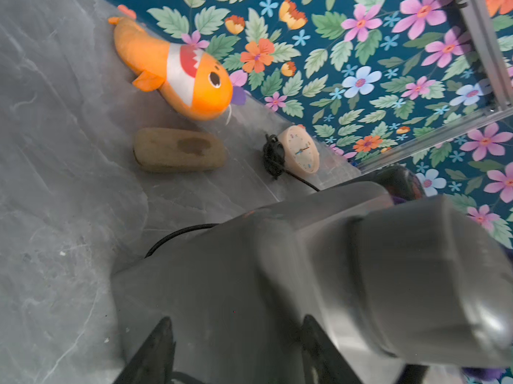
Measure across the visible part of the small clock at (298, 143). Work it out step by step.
Actual span: about 12.4 cm
Opposite edges: (294, 125), (305, 175)
Span in the image = sqrt((305 - 294)^2 + (175 - 125)^2) = 51 px
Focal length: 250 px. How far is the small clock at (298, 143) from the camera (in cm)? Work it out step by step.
Distance = focal length * actual span / span in the image = 250 * 12.4 / 51 = 60.8 cm
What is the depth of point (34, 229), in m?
0.266
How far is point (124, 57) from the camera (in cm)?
38.2
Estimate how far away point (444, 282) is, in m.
0.097
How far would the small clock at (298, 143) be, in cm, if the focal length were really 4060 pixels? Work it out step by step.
Distance = focal length * actual span / span in the image = 4060 * 12.4 / 51 = 987.1 cm
